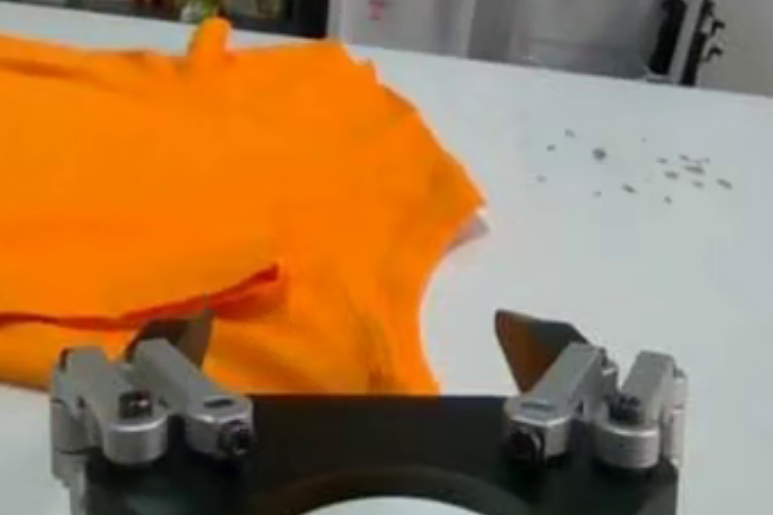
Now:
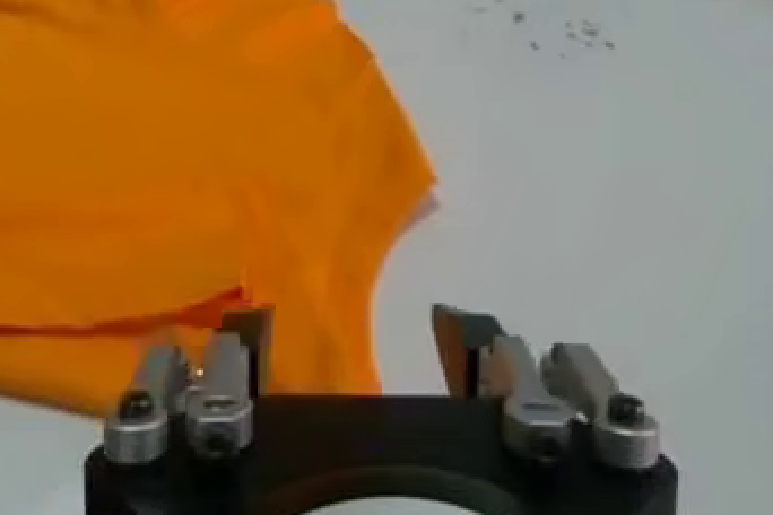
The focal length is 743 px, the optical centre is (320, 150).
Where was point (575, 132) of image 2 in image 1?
[717, 303]
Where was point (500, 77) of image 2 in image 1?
[595, 230]
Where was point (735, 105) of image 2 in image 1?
out of view
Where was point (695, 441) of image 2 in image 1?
out of view
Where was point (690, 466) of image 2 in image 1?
out of view
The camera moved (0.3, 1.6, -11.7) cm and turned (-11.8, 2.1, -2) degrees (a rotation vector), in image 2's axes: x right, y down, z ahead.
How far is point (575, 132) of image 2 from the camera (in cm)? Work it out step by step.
Match in image 1: (717, 303)
Lens distortion: small
With the camera's turn undone = (717, 303) rotated by (11.8, -2.1, 2) degrees = (672, 159)
Disparity in x = 672 - 575 = 97 px
Pixels from centre = 672 - 320 = 352 px
Depth = (focal length × move right - pixels from centre × move ahead) / disparity = (743 × 0.3 - 352 × (-11.7)) / 97 = (222.9 - (-4118.4)) / 97 = 4341.3 / 97 = 44.8 cm
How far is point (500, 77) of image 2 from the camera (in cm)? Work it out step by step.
Match in image 1: (595, 230)
Lens distortion: small
With the camera's turn undone = (595, 230) rotated by (11.8, -2.1, 2) degrees = (564, 85)
Disparity in x = 564 - 500 = 64 px
Pixels from centre = 564 - 320 = 244 px
Depth = (focal length × move right - pixels from centre × move ahead) / disparity = (743 × 0.3 - 244 × (-11.7)) / 64 = (222.9 - (-2854.8)) / 64 = 3077.7 / 64 = 48.1 cm
